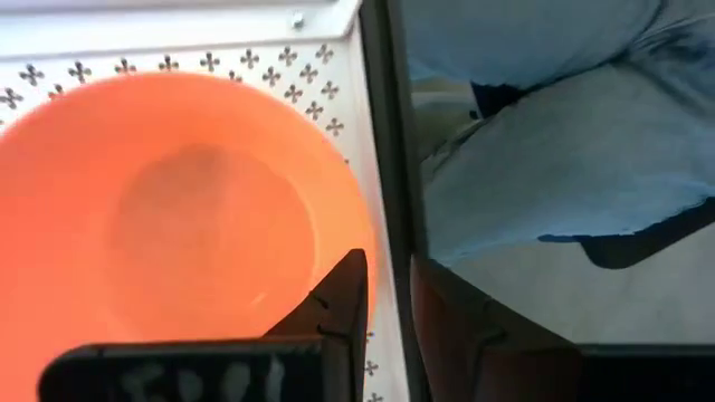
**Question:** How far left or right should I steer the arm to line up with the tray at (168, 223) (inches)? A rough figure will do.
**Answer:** left 3 inches

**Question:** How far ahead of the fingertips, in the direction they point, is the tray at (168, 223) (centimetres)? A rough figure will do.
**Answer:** about 3 centimetres

